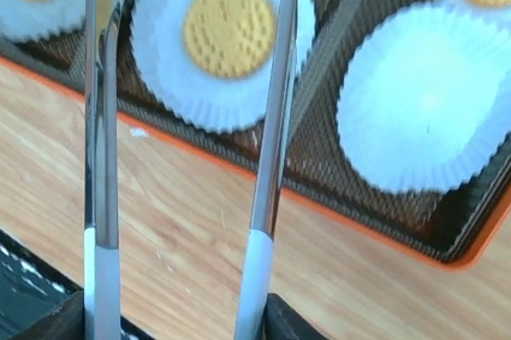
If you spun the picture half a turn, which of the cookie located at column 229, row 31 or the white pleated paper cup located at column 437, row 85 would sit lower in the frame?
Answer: the cookie
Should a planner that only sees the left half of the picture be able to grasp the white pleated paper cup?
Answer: no
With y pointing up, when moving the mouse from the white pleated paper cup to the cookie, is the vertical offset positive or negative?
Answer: positive
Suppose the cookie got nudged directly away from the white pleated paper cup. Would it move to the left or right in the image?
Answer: left
